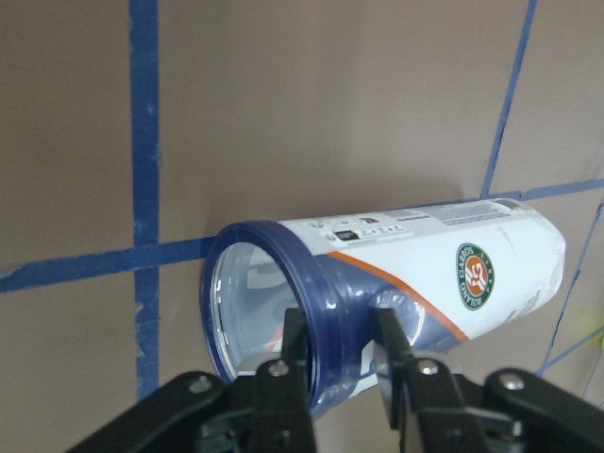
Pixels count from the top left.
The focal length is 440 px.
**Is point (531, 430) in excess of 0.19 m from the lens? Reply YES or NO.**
NO.

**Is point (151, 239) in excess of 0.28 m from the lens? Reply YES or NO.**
NO.

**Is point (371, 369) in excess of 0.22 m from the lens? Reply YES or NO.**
NO.

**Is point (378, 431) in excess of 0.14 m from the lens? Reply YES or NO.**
YES.

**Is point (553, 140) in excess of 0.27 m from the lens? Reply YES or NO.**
YES.

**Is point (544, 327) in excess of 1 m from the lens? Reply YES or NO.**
NO.

